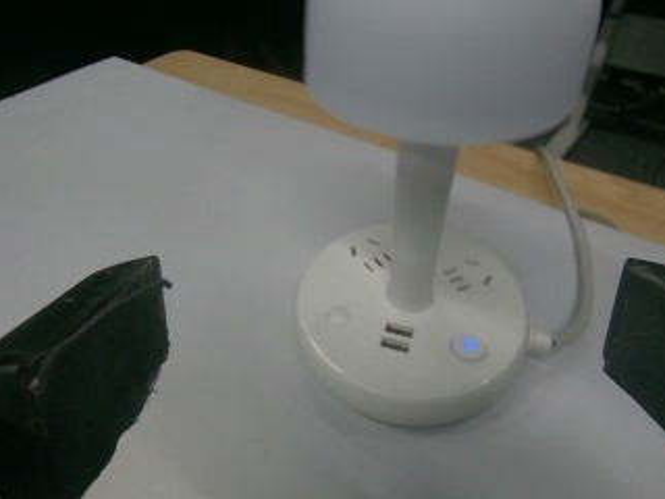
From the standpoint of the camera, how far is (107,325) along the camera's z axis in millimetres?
69

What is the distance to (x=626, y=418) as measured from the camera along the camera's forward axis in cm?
21.0

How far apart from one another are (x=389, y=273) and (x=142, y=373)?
0.17 meters

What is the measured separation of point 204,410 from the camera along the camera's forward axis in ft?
0.72

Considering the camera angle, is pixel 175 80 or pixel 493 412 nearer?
pixel 493 412

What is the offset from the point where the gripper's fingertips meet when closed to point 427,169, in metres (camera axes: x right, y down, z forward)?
(0.025, -0.036, 0.057)

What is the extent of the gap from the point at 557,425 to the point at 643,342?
6.13 inches

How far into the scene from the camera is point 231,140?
1.318 feet

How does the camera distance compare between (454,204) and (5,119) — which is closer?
(454,204)

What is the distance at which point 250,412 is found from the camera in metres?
0.22

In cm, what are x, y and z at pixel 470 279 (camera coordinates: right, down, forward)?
(7.3, 1.6, 23.6)

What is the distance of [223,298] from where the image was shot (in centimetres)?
27.1

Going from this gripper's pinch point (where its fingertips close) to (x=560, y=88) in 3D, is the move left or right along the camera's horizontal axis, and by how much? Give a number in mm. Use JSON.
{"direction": "right", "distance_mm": 53}

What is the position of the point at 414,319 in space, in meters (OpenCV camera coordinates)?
(0.040, 0.034, 0.219)

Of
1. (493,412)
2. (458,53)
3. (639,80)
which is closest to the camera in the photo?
(458,53)

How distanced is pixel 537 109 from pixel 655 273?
0.06m

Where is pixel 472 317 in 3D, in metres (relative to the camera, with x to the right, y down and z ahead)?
(0.068, 0.033, 0.218)

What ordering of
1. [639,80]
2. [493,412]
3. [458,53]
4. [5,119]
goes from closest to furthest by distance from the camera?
[458,53] → [493,412] → [5,119] → [639,80]

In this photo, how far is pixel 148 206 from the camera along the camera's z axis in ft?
1.11

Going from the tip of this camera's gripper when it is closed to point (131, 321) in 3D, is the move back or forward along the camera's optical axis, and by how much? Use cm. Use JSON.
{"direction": "back", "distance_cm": 3.7}

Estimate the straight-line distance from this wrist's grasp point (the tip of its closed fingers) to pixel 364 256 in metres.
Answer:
0.14

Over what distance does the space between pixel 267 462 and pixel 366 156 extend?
0.25m

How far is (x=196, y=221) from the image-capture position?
1.062ft

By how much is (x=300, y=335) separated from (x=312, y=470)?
0.06 metres

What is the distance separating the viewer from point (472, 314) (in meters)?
0.22

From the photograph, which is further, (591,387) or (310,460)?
(591,387)

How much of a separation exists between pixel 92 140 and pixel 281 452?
34.1 cm
